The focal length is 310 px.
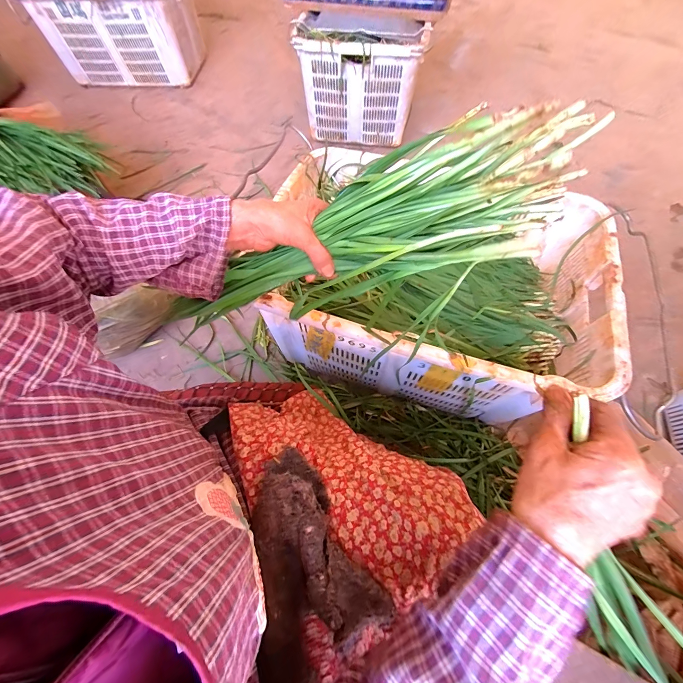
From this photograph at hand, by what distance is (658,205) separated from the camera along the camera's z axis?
4.174 feet

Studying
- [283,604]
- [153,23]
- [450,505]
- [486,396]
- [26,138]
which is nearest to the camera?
[283,604]

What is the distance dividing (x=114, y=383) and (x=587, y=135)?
40.1 cm

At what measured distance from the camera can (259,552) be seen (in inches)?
11.99

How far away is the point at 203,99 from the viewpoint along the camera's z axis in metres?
1.627

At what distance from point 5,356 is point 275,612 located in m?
0.299

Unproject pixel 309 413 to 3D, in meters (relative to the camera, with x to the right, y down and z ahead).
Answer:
(-0.055, 0.124, 0.523)

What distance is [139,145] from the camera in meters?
1.521

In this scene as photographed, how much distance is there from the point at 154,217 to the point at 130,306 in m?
0.567

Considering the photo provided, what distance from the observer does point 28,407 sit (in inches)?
6.28

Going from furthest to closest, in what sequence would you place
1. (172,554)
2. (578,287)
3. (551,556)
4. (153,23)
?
(153,23) > (578,287) > (551,556) > (172,554)

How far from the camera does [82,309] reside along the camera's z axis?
0.278 m

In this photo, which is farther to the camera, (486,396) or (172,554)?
(486,396)

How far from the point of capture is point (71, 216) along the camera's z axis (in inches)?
11.63

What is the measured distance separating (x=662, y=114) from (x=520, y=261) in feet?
5.798

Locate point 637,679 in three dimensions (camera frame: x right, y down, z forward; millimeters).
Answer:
(293, 335, 303)

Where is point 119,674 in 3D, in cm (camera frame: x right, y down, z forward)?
(-9.2, 13.8, 12.6)

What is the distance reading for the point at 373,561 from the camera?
32.0cm

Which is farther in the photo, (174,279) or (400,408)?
(400,408)

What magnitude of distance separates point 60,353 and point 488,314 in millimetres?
611

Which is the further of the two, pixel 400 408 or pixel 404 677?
pixel 400 408

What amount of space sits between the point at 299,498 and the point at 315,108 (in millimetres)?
1480

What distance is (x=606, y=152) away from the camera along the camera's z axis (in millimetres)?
1409
